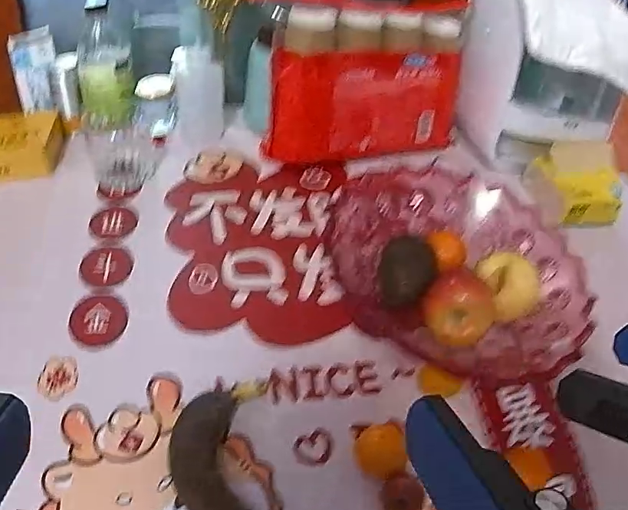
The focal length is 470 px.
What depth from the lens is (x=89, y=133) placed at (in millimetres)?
527

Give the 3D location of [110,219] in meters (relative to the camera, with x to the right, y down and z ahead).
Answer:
(-0.219, -0.040, 0.475)

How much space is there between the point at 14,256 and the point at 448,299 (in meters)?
0.42

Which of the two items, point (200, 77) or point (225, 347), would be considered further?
point (200, 77)

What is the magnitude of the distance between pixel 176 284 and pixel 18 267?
0.555 ft

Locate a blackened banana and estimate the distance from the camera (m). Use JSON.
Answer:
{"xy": [215, 476], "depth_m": 0.280}

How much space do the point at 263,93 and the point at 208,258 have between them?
0.24 metres

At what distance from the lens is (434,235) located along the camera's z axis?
1.542ft

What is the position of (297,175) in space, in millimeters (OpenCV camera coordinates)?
(-18, -98, 576)

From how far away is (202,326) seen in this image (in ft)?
1.30

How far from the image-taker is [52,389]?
1.065 feet

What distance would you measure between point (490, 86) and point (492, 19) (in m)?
0.09

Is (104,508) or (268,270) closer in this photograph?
(104,508)

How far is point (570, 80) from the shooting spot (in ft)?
1.87

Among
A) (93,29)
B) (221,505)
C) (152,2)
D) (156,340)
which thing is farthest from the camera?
(152,2)

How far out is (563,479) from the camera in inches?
13.06

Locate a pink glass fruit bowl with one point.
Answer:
(559, 339)

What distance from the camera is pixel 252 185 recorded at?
0.55 meters

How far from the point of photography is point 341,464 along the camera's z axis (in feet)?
1.07
